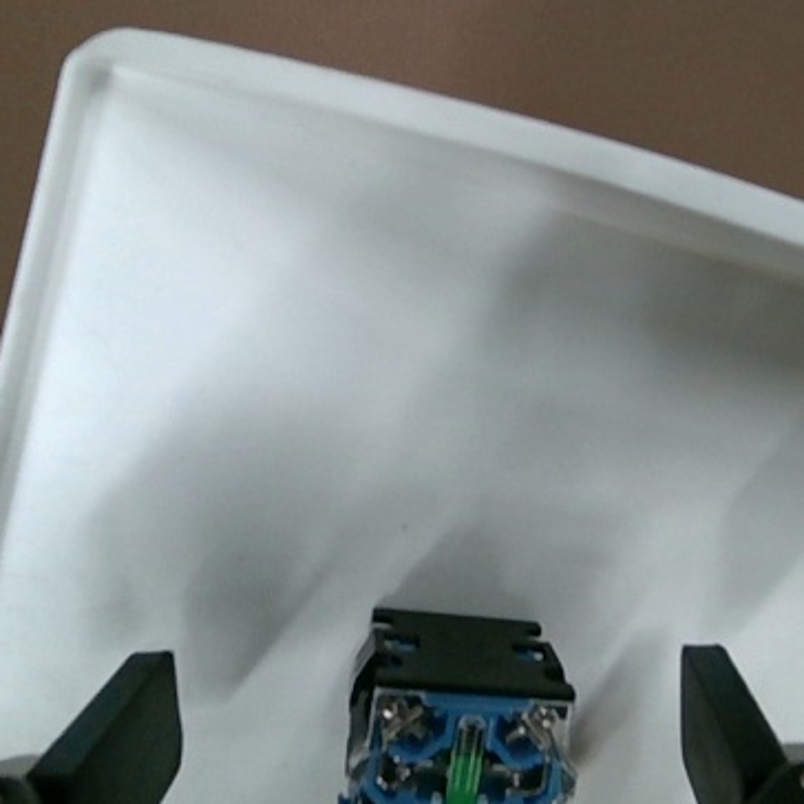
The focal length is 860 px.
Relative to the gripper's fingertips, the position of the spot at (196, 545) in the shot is higher.
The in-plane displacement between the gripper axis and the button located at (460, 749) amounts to 6 mm to the right and 1 mm down.
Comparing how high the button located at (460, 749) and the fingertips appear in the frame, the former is lower.
